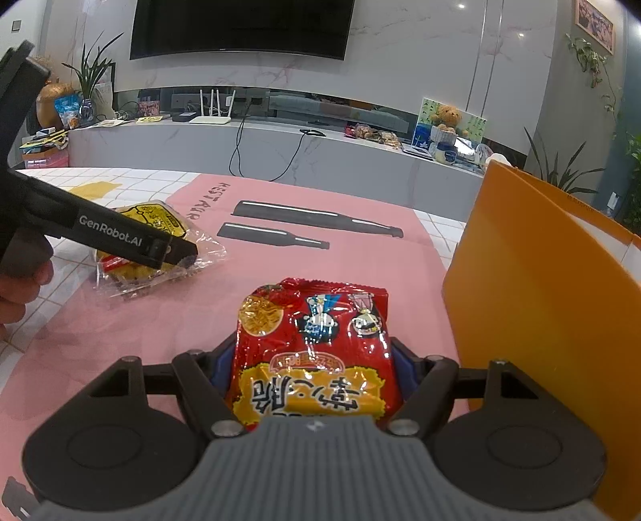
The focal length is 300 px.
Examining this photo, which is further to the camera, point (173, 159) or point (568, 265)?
point (173, 159)

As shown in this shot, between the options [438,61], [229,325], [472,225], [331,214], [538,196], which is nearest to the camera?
[538,196]

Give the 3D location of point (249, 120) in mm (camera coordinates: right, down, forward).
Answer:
(-348, -701, 1350)

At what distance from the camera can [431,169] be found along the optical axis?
1.274m

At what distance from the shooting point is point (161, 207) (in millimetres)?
212

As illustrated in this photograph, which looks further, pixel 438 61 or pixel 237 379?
pixel 438 61

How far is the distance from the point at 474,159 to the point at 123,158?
1.859 metres

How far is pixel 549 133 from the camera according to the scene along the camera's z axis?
1296 millimetres

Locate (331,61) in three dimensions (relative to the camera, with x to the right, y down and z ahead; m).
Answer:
(0.058, -0.992, 1.255)

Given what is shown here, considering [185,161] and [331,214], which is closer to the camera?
[331,214]

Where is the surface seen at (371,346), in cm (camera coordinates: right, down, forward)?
(2.0, 3.3, 11.2)

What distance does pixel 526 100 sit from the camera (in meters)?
1.224

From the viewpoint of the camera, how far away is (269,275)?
8.25 inches

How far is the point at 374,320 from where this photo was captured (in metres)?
0.123

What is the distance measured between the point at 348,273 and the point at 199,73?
5.367 feet

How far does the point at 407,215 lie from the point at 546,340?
0.863 ft

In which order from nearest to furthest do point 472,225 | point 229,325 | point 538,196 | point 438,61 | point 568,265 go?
point 568,265
point 538,196
point 229,325
point 472,225
point 438,61

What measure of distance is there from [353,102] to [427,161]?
0.504m

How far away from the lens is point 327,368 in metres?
0.103

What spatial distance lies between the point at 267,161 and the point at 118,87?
119.1 centimetres

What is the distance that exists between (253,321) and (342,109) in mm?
1553

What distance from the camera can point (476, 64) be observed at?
1175 millimetres

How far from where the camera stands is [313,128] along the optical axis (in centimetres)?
142.5
